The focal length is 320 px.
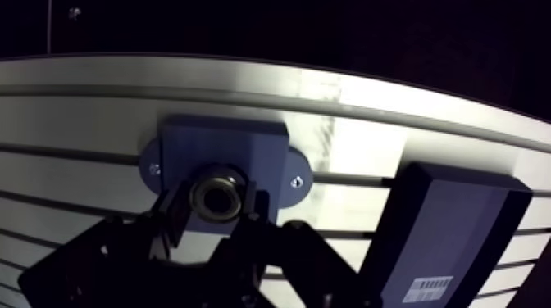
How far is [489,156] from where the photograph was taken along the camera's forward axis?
220 mm

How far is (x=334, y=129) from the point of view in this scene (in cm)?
20.6

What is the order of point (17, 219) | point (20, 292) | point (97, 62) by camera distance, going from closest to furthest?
point (97, 62) → point (17, 219) → point (20, 292)

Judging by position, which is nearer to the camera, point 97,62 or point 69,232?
point 97,62

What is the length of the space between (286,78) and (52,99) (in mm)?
169

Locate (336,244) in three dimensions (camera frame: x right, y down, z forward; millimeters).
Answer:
(52, 67, 247)

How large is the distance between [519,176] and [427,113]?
0.136m

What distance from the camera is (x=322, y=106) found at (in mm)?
204

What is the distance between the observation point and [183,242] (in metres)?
0.241

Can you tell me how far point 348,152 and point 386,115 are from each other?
1.52 inches

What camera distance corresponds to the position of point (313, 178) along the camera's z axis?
0.226 m

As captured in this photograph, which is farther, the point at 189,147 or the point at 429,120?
the point at 429,120

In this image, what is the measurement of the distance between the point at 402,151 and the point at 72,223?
0.904 feet

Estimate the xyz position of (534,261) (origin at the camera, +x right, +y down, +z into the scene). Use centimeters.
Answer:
(35.0, 13.2, 29.5)

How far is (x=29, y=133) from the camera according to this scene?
0.194m

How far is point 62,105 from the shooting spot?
0.617ft

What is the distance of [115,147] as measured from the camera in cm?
20.4

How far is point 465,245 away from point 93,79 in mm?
342

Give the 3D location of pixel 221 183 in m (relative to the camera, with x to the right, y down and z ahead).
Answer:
(-0.028, 0.011, 0.175)

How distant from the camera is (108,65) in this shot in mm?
180

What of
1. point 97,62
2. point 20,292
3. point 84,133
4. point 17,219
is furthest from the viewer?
point 20,292

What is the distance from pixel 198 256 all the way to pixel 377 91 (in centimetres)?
18.8
